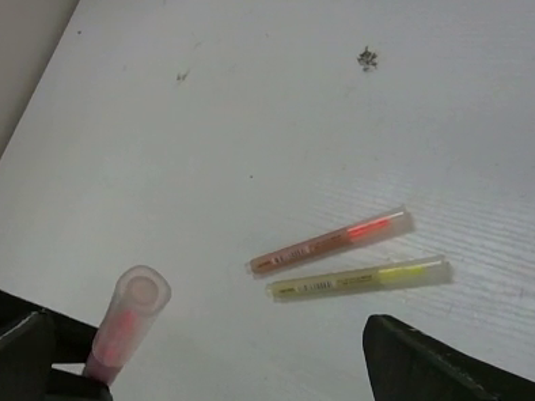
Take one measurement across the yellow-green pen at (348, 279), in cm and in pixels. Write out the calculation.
Physical span ≈ 11.9 cm
Opposite edges: (267, 289), (449, 268)
Apparent span = √((449 − 267)² + (289 − 268)²) = 183 px
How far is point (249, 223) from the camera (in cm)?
41.2
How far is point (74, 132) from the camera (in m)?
0.620
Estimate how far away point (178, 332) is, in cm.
41.8
